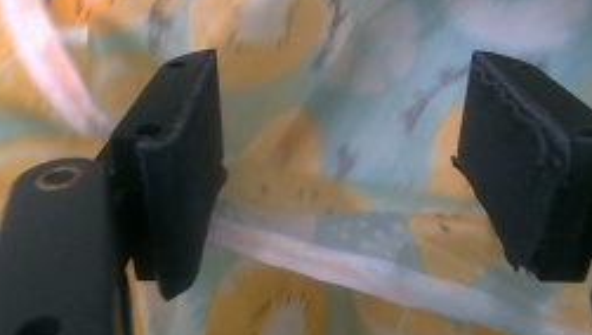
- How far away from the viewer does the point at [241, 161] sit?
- 6.4 inches
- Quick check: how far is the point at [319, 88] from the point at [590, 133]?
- 3.8 inches
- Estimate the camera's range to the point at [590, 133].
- 3.1 inches
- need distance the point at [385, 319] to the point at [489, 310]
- 1.2 inches
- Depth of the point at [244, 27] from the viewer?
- 6.1 inches
